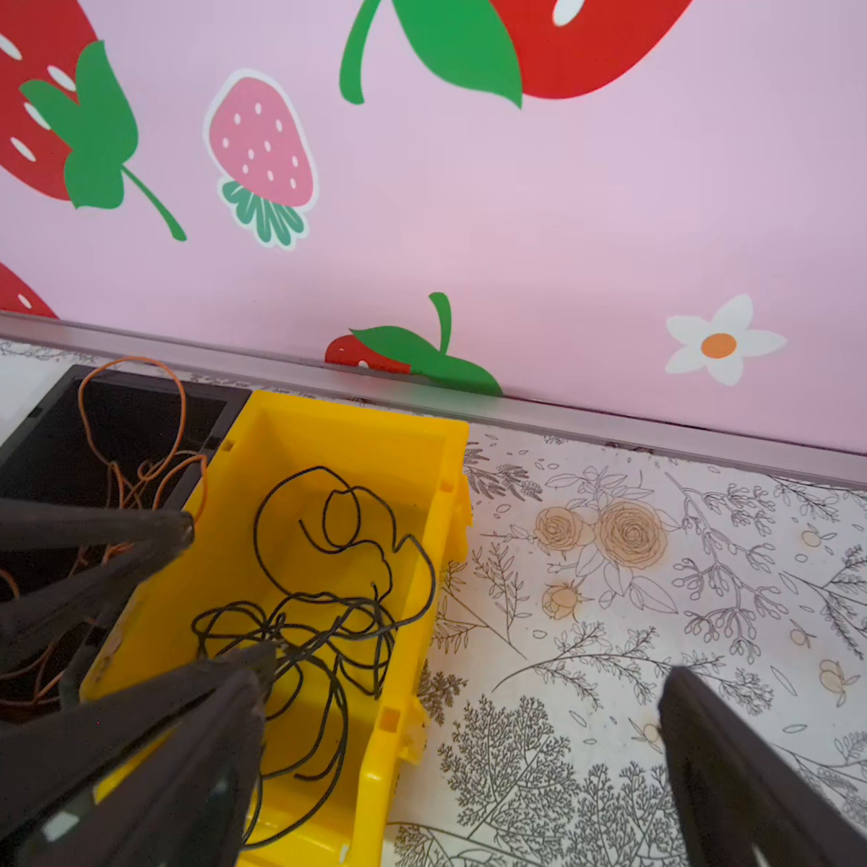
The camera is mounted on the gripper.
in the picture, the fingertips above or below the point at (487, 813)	above
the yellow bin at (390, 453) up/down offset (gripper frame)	down 0.042 m
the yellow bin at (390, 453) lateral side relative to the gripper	left
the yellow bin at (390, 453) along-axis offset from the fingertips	0.161 m
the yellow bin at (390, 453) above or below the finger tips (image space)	above
